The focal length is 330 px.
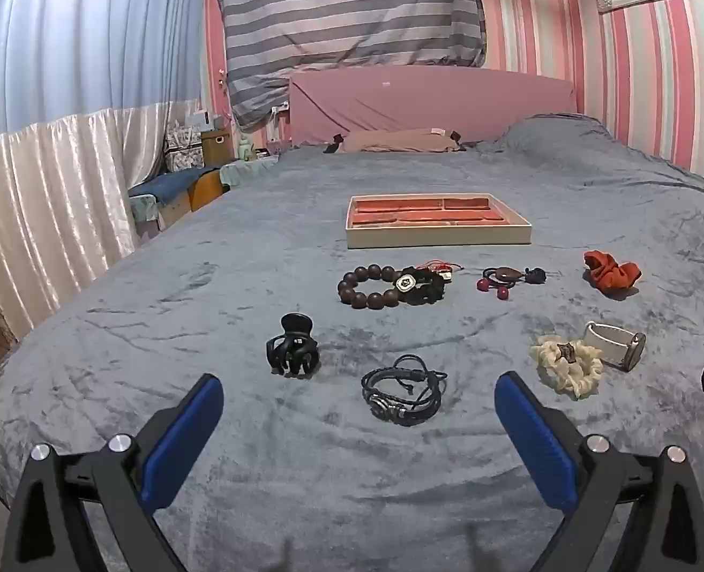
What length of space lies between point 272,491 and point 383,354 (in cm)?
17.2

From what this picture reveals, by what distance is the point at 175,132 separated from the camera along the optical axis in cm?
180.9

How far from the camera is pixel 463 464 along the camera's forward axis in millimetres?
198

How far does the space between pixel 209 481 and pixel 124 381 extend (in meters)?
0.167

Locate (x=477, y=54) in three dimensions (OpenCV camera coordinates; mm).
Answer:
(829, -1535, 1682)

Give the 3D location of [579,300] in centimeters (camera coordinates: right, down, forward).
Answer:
(30.4, 2.2, 36.6)

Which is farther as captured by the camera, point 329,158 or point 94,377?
point 329,158

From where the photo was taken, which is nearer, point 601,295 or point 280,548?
point 280,548

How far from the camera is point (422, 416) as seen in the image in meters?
0.246

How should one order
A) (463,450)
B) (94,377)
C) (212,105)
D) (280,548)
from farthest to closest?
(212,105) → (94,377) → (463,450) → (280,548)

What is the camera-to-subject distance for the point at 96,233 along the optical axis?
3.958ft

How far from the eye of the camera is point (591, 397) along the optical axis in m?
0.230

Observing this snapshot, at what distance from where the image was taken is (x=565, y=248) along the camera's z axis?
514 mm

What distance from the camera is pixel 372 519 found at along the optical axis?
0.560 ft

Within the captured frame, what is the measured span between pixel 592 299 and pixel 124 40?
236.8cm

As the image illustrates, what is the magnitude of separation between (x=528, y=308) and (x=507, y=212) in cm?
34.2

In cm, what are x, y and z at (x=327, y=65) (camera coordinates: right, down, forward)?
(-17.0, -147.8, 186.1)

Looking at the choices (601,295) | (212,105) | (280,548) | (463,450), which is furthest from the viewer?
(212,105)

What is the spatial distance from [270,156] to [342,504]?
7.455 ft

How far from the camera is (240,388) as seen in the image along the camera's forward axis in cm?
28.3

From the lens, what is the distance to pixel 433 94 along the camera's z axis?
71.79 inches

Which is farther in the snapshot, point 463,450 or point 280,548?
point 463,450

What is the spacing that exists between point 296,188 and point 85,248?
1.056 metres
